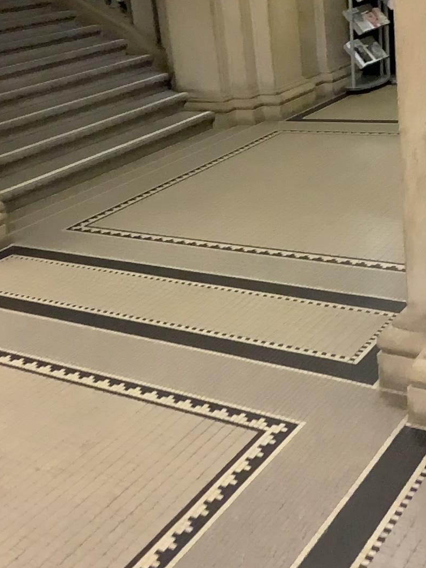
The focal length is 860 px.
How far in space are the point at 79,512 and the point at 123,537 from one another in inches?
7.9

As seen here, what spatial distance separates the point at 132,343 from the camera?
148 inches

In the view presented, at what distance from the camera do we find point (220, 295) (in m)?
4.15

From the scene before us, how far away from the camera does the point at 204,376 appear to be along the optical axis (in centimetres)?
341

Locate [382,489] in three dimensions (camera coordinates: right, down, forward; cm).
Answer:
(50, 61, 262)

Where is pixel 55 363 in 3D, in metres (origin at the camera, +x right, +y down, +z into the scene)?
(-0.66, 0.33, 3.64)

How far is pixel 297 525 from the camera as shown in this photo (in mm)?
2498

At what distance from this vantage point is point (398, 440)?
286cm

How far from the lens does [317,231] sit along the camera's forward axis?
15.4 ft

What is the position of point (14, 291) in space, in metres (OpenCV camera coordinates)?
(-1.03, 0.04, 4.45)

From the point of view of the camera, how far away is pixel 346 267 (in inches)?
167

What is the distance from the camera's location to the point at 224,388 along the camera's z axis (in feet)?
10.8

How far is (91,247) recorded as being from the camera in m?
5.00
